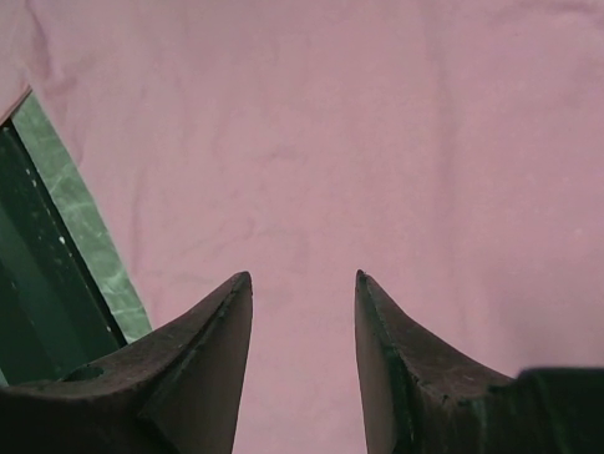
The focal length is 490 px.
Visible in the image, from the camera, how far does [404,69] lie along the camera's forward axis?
293 millimetres

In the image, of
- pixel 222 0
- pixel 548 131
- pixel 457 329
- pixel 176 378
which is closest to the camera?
pixel 176 378

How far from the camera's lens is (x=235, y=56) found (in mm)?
331

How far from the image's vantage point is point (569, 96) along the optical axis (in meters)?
0.264

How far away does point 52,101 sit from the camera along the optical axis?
1.265ft

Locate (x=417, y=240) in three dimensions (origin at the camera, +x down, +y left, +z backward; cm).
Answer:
(0.8, -7.1, -29.8)

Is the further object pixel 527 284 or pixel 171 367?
pixel 527 284

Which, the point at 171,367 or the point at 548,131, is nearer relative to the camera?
the point at 171,367

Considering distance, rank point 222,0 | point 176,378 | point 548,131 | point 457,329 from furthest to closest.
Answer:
point 222,0
point 457,329
point 548,131
point 176,378

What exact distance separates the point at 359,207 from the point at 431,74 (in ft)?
0.298

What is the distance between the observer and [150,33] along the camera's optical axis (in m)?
0.353

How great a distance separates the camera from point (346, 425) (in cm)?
31.9

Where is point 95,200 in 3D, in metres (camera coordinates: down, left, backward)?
(-0.020, 0.157, -0.377)

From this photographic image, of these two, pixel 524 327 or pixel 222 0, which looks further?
pixel 222 0

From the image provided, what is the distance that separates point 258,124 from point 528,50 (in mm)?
170

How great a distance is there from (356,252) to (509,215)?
94mm

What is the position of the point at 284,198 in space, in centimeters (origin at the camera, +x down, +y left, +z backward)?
(-1.9, 1.1, -32.5)

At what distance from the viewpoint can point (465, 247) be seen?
28.8 cm

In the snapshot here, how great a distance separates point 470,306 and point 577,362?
6.6 centimetres

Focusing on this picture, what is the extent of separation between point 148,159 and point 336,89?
0.483 ft

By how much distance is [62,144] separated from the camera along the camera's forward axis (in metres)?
0.385

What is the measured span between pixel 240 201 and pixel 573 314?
0.710ft

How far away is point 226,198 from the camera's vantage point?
1.114 feet
